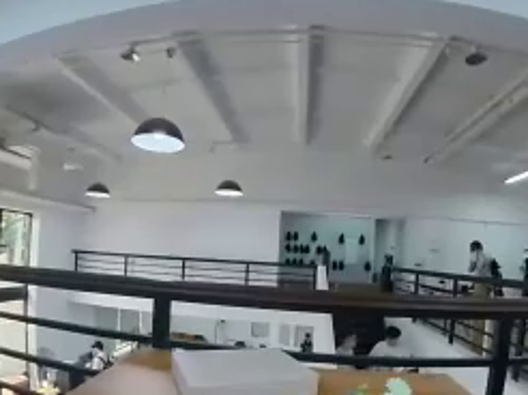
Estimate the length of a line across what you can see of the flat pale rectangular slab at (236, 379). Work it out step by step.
Real size ≈ 33.7 cm
Edges: (174, 379), (316, 379)
Size in pixels = 316 − 174 = 142 px
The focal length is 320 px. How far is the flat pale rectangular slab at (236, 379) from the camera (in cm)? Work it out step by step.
Distance from the camera = focal length × real size / size in pixels = 320 × 33.7 / 142 = 75.9 cm
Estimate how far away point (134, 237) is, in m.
7.707
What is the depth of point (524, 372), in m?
2.481
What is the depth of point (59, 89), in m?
4.352
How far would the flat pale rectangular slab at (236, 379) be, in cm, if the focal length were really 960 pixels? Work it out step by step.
Distance from the camera = focal length × real size / size in pixels = 960 × 33.7 / 142 = 227.8 cm
